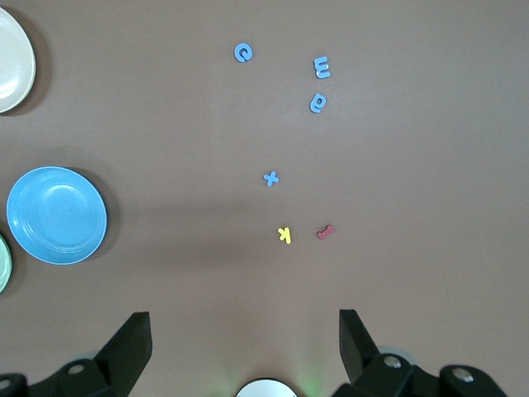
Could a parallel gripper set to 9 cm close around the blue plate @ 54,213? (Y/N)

N.

